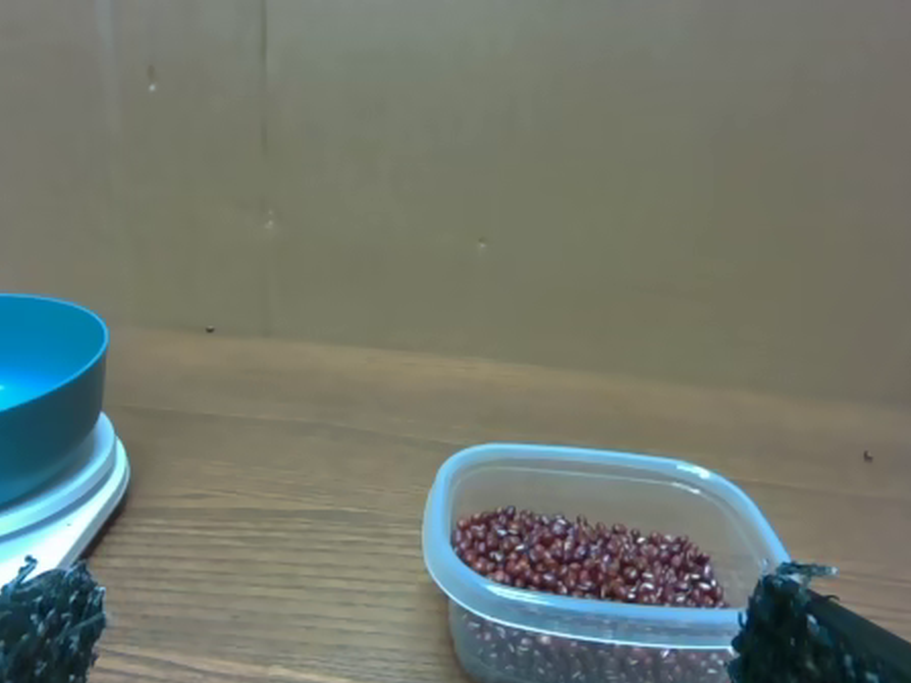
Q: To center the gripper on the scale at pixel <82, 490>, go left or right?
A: left
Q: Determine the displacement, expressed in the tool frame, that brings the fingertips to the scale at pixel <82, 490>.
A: 18.6 cm to the left / 13.7 cm down / 22.0 cm forward
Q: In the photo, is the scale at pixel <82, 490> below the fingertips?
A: no
